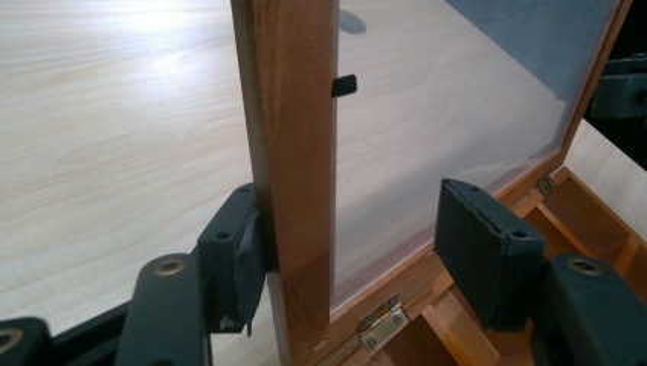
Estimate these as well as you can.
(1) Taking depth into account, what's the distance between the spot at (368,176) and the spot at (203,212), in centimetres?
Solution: Approx. 13.1 cm
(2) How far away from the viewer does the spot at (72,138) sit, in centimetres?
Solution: Approx. 19.2 cm
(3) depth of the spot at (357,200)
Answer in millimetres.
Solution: Approx. 94 mm
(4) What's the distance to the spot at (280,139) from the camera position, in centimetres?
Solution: Approx. 6.7 cm
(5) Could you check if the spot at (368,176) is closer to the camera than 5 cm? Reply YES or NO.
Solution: NO
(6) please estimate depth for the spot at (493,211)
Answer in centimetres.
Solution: Approx. 7.7 cm
